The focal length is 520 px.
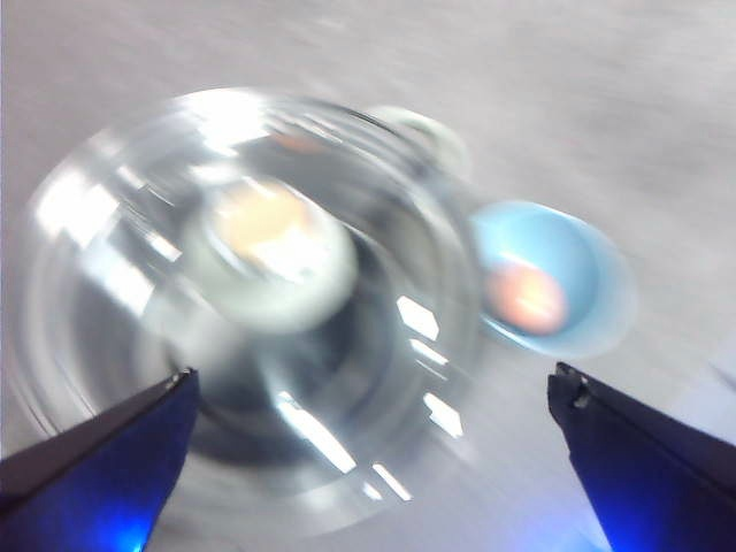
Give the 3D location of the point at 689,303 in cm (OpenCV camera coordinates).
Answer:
(27.4, 2.3, 46.0)

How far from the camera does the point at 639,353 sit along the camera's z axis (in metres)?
0.434

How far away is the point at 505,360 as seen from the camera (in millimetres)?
416

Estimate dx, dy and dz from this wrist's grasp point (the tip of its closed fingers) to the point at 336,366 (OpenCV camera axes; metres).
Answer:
(-0.024, 0.027, 0.182)

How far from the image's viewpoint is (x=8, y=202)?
417 mm

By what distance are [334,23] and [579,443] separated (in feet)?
1.734

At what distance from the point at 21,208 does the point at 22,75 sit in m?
0.138

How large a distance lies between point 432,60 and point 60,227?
393 mm

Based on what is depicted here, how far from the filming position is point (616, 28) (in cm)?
59.2

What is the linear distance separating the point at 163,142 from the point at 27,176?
20.9cm

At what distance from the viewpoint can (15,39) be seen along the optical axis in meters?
0.480

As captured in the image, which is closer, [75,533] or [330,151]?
[75,533]

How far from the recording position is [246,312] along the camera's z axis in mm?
241

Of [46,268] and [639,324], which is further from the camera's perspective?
[639,324]

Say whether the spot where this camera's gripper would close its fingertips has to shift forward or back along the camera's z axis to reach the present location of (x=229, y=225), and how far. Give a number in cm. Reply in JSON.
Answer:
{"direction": "forward", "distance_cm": 9.0}

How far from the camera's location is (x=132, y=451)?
0.269ft

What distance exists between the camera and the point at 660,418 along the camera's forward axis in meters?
0.082

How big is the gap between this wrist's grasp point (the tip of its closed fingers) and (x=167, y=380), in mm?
52

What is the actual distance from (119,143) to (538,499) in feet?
0.980

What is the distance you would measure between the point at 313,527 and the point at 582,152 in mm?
422

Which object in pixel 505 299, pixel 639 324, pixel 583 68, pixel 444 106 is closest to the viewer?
pixel 505 299

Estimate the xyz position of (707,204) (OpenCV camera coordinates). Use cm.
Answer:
(32.0, -7.0, 50.8)

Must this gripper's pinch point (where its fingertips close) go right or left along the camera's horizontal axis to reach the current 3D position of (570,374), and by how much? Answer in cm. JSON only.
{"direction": "right", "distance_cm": 3.9}

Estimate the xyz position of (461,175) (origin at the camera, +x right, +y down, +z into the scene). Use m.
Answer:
(0.079, -0.094, 0.484)

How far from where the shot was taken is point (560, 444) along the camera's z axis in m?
0.393

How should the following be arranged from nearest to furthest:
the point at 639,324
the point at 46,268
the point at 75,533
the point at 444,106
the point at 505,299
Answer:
1. the point at 75,533
2. the point at 46,268
3. the point at 505,299
4. the point at 639,324
5. the point at 444,106
